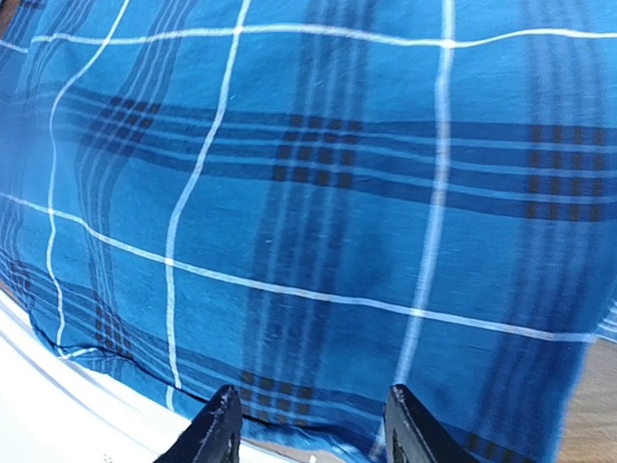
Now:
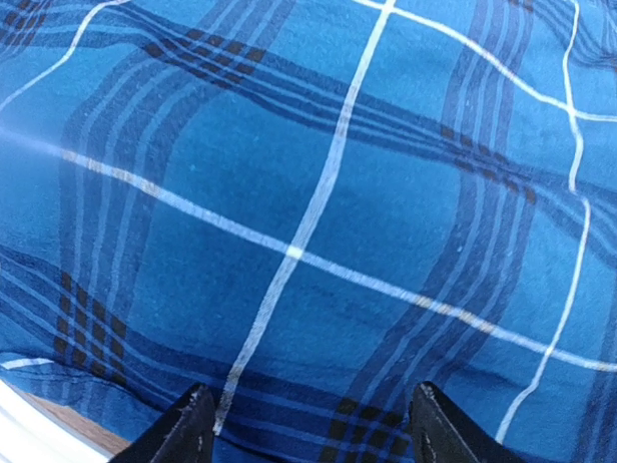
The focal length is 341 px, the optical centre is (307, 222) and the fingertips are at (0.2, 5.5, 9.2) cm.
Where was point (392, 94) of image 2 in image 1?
[250, 103]
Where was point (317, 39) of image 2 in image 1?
[194, 80]
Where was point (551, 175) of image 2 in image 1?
[415, 125]
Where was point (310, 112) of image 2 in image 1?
[184, 150]
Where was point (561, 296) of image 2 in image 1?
[409, 258]
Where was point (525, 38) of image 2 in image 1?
out of view
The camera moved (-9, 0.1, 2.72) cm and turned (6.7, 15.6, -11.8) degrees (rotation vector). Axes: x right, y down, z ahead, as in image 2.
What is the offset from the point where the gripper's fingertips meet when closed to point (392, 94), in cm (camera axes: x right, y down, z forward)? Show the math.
Same point in image 1: (250, 103)
Lens distortion: small
Corrected for the turn = (250, 103) rotated by (-6.7, -15.6, 11.8) degrees = (176, 120)
Parallax in x = 176 - 392 = -216 px
Pixels from centre = 176 - 307 = -131 px
Depth = (focal length · move right - pixels from centre · move ahead) / parallax = (341 · (-9) - (-131) · 2.72) / (-216) = (-3069 - (-356.32)) / (-216) = -2712.68 / (-216) = 12.6 cm
Right of the camera ≈ 3.3 cm
Down from the camera ≈ -5.0 cm
From the fingertips = (right, down, depth) - fingertips = (3.3, -5.0, 12.6) - (0.2, 5.5, 9.2) = (3.1, -10.5, 3.4) cm
Between the fingers? no
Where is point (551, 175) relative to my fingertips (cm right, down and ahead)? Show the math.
Same point in image 1: (415, 125)
Lens distortion: too large to triangulate
Depth by eye ≈ 11.3 cm
Right of the camera ≈ 9.9 cm
Down from the camera ≈ -1.9 cm
From the fingertips = (right, down, depth) - fingertips = (9.9, -1.9, 11.3) - (0.2, 5.5, 9.2) = (9.7, -7.4, 2.1) cm
Between the fingers? no
